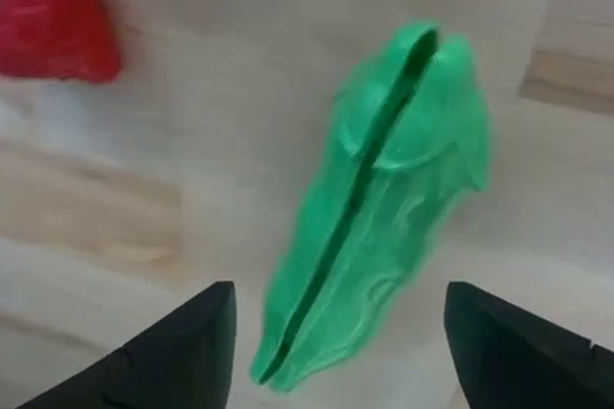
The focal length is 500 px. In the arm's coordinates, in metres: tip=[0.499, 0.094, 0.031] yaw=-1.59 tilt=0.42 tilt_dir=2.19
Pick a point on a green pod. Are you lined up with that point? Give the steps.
Green pod: pixel (374, 263)
Spot straight below the gripper: (358, 299)
Offset right in the picture ≈ 0.003 m
Offset up in the picture ≈ 0.010 m
Picture right, in the arm's axes = (cos(yaw), sin(yaw)) = (cos(-1.59), sin(-1.59)) = (-0.019, -1.000)
Picture up, in the arm's axes = (-sin(yaw), cos(yaw)) = (1.000, -0.019)
Move = offset right × picture right + offset up × picture up = 0.003 × (-0.019, -1.000) + 0.010 × (1.000, -0.019) = (0.010, -0.003) m
Target = tip + move = (0.499, 0.094) + (0.010, -0.003) = (0.509, 0.091) m
Distance to move = √(0.010² + (-0.003)²) = 0.010 m
Lined up (within 0.02 m)? 0.010 < 0.02, so yes
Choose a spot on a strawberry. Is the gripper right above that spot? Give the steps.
Strawberry: pixel (31, 19)
Spot straight below the gripper: (358, 299)
Offset right in the picture ≈ -0.075 m
Offset up in the picture ≈ 0.053 m
Picture right, in the arm's axes = (cos(yaw), sin(yaw)) = (cos(-1.59), sin(-1.59)) = (-0.019, -1.000)
Picture up, in the arm's axes = (-sin(yaw), cos(yaw)) = (1.000, -0.019)
Move = offset right × picture right + offset up × picture up = -0.075 × (-0.019, -1.000) + 0.053 × (1.000, -0.019) = (0.054, 0.074) m
Target = tip + move = (0.499, 0.094) + (0.054, 0.074) = (0.553, 0.168) m
Distance to move = √(0.054² + 0.074²) = 0.092 m
Lined up (within 0.02 m)? 0.092 ≥ 0.02, so no
